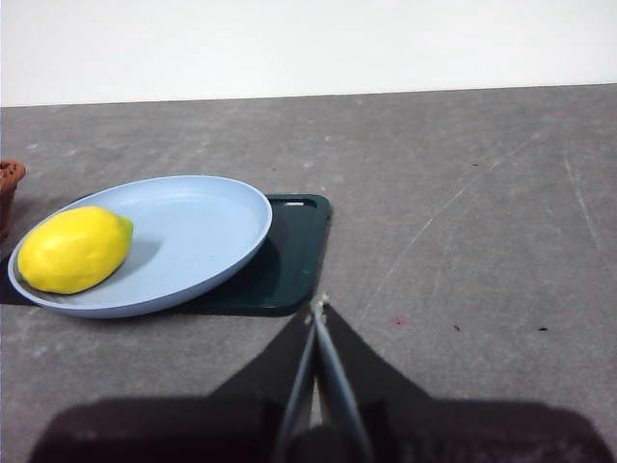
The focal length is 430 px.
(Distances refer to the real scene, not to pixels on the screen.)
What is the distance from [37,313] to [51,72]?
0.626 m

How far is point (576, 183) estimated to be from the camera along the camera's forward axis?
42.6 centimetres

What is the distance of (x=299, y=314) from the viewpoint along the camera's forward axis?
12.0 cm

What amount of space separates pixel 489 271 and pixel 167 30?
648 mm

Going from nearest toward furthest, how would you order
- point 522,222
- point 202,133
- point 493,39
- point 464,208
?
1. point 522,222
2. point 464,208
3. point 202,133
4. point 493,39

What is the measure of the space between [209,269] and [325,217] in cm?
11.5

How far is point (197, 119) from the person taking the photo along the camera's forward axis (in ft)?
2.222

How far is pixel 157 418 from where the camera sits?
55 millimetres

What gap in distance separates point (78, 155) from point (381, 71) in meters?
0.470

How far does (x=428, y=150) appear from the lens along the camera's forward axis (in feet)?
1.699

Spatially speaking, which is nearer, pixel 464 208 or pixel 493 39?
pixel 464 208

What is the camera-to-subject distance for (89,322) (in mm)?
311

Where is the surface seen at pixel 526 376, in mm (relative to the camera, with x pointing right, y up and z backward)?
(119, -83, -248)

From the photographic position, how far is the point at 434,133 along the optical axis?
56.1 cm

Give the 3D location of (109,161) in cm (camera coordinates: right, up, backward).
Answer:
(-26.4, 8.8, -55.8)

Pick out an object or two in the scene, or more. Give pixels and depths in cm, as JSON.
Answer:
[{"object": "light blue plate", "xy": [201, 232], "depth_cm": 38.3}, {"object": "flat black tray", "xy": [289, 251], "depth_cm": 35.8}, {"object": "yellow lemon", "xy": [73, 248], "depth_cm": 30.1}]

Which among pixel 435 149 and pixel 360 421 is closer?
pixel 360 421

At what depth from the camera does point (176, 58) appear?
737mm
